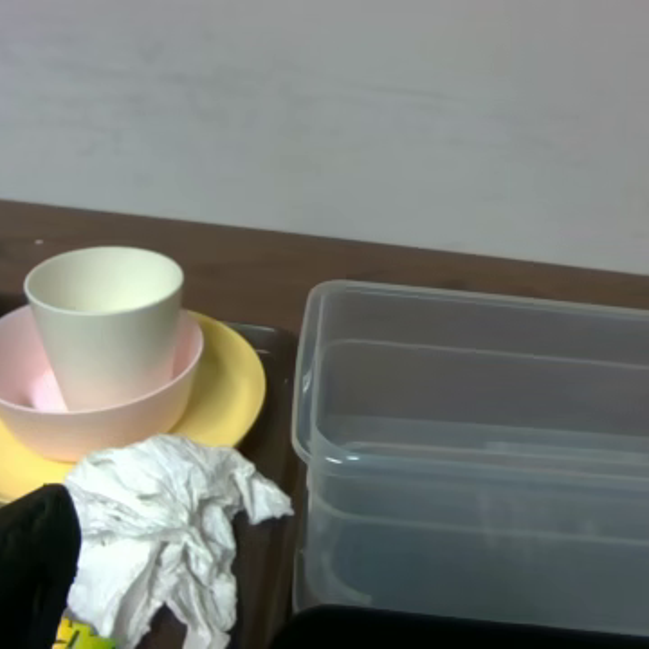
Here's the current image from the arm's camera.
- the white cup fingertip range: 10.7 inches
